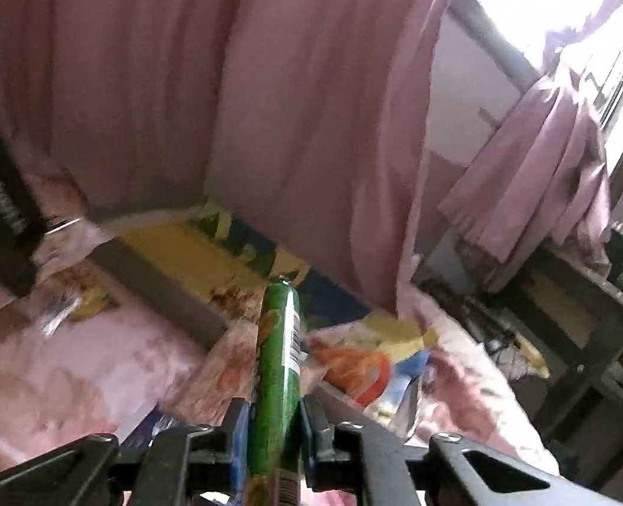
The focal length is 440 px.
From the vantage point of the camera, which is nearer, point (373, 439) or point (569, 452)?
point (373, 439)

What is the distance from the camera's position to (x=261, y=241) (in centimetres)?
60.8

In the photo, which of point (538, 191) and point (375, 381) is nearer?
point (375, 381)

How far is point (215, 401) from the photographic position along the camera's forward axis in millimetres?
281

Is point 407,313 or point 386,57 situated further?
point 407,313

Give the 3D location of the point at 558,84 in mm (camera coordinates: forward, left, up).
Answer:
(838, -555, 388)

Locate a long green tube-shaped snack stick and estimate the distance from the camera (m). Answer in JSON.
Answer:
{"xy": [277, 361], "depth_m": 0.137}

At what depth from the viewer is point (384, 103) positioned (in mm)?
539

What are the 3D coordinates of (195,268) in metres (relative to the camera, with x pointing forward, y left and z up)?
(0.481, 0.128, -0.016)

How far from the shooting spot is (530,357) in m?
0.708

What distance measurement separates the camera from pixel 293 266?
0.595 metres

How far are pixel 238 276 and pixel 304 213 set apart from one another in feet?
0.513

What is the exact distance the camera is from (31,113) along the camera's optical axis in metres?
0.480

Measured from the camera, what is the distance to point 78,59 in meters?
0.461

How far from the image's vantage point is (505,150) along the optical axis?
856 millimetres

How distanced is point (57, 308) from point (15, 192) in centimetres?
22.1

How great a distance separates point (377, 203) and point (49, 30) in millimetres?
486

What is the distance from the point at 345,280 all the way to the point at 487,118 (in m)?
0.504
